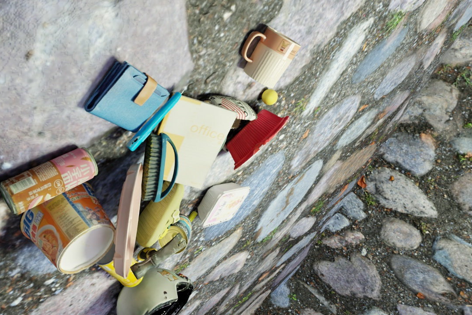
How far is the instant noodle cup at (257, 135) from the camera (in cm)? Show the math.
Edge pixels: (234, 169), (288, 116)
True span across the view ≈ 19.2 cm
Apparent span = √((288 - 234)² + (169 - 116)²) = 76 px
Focal length ≈ 400 px
Depth = focal length · true span / apparent span = 400 · 19.2 / 76 = 101.1 cm
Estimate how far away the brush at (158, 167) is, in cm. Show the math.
Edge pixels: (163, 133), (158, 202)
True span across the view ≈ 14.0 cm
Apparent span = √((163 - 158)² + (202 - 133)²) = 69 px
Depth = focal length · true span / apparent span = 400 · 14.0 / 69 = 81.2 cm
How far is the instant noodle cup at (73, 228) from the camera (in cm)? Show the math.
Edge pixels: (22, 233), (93, 191)
True span across the view ≈ 15.2 cm
Apparent span = √((93 - 22)² + (233 - 191)²) = 82 px
Depth = focal length · true span / apparent span = 400 · 15.2 / 82 = 74.1 cm
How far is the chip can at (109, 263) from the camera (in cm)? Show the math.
Edge pixels: (105, 254), (140, 282)
True span across the view ≈ 11.2 cm
Apparent span = √((140 - 105)² + (282 - 254)²) = 45 px
Depth = focal length · true span / apparent span = 400 · 11.2 / 45 = 99.6 cm
